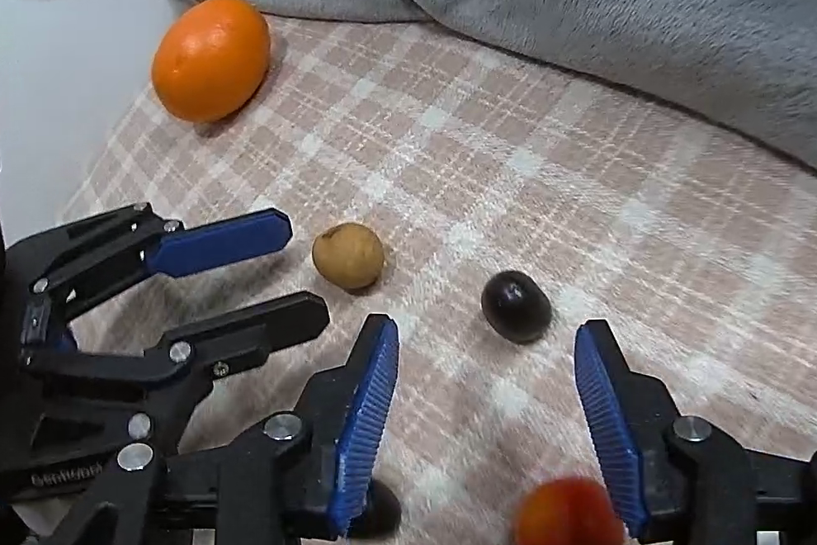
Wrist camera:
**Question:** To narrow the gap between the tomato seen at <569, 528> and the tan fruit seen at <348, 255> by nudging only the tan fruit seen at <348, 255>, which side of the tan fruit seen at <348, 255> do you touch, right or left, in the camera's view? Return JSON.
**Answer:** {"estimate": "left"}

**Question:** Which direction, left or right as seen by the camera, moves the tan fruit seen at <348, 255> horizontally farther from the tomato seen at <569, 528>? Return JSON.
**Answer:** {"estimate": "left"}

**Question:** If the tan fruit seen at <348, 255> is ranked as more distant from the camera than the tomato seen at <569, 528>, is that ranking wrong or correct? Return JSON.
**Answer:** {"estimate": "correct"}

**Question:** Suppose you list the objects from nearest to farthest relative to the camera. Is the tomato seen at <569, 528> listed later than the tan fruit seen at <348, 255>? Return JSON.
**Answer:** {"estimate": "no"}

